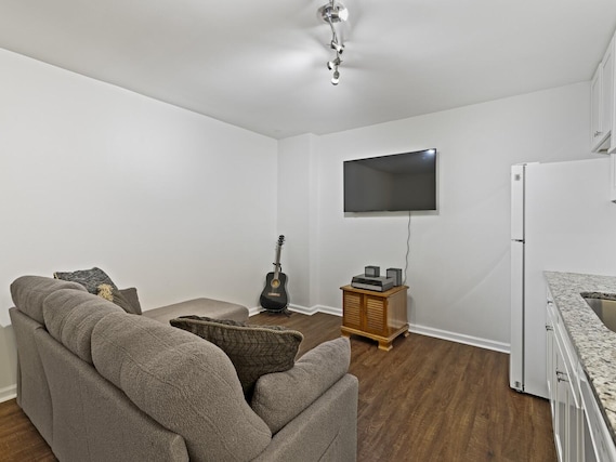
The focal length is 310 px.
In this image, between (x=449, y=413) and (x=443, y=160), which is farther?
(x=443, y=160)

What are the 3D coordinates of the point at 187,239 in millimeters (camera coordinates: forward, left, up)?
(3486, 1325, -95)

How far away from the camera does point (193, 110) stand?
3.49m

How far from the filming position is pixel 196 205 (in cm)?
356

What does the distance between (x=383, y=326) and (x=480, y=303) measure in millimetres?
1033

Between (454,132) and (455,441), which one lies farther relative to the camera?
(454,132)

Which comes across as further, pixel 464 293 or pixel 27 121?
pixel 464 293

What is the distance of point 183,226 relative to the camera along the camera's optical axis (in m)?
3.44

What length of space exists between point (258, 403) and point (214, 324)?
1.01ft

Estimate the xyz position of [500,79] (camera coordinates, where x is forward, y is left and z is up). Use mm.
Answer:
(2593, -1657, 1303)

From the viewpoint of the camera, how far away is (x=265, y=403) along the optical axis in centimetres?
103

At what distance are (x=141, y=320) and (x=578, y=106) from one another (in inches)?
142

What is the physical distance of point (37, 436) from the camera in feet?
6.33

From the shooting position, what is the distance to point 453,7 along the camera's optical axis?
1.74 m

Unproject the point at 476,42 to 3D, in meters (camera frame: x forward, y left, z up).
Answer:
(2.07, -1.16, 1.29)

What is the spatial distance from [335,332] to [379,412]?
58.7 inches

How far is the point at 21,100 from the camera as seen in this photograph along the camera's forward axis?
2.40 meters

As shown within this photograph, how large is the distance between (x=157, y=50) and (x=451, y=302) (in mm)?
3516

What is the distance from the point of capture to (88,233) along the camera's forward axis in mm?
2749

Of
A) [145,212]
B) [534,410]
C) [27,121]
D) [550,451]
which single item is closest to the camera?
[550,451]

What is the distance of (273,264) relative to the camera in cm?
451

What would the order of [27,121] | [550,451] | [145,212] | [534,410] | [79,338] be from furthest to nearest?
[145,212] → [27,121] → [534,410] → [550,451] → [79,338]

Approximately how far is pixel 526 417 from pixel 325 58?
9.38ft
